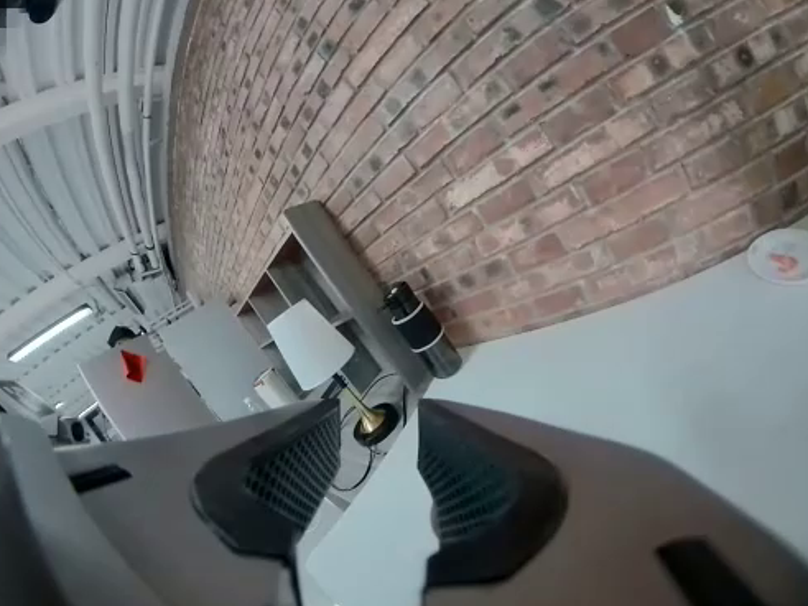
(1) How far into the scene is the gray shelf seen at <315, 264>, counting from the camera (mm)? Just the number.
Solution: 619
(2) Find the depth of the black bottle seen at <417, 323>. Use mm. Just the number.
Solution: 547
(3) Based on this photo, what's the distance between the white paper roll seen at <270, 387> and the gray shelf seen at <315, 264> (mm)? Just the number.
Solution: 730
